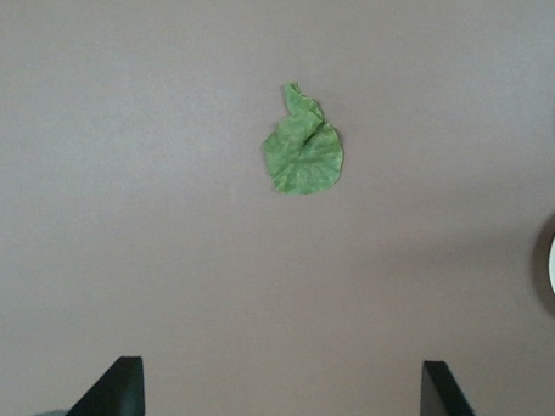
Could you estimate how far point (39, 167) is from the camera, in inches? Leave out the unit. 25.6
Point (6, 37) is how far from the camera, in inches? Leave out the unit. 25.0
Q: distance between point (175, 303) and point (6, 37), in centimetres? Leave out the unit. 41.3
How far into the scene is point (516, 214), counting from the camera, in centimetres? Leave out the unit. 60.9
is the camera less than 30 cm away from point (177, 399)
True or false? False.
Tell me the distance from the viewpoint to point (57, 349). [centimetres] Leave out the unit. 68.0
